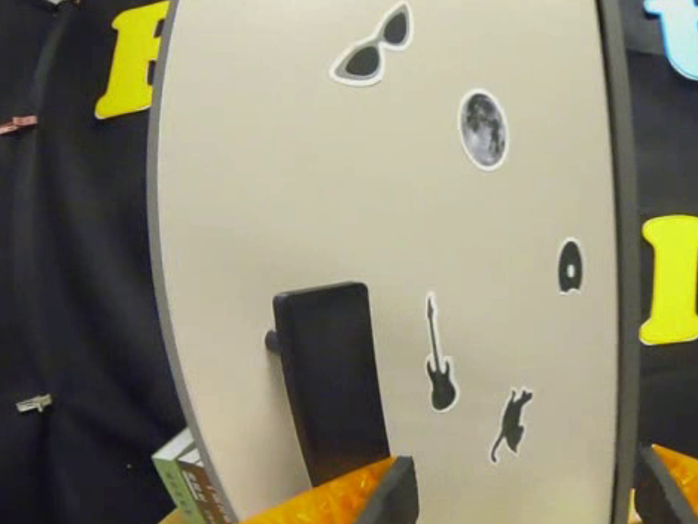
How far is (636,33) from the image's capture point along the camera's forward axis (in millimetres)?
859

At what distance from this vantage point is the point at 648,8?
2.755 ft

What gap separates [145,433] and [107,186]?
0.623m

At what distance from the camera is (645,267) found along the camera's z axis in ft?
3.072

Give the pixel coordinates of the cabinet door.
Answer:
(390,192)

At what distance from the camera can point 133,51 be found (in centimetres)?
96.5

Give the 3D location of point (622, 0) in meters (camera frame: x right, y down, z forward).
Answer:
(0.576, -0.720, 0.855)

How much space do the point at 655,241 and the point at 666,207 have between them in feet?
0.310

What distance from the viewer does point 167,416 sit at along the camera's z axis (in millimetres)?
1021

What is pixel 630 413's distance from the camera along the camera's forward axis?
0.377 meters

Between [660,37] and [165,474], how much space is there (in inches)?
53.73

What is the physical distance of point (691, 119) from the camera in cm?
86.1

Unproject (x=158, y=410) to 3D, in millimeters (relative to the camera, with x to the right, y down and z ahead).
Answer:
(-464, 370, 1021)

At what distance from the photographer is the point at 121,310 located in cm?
100.8
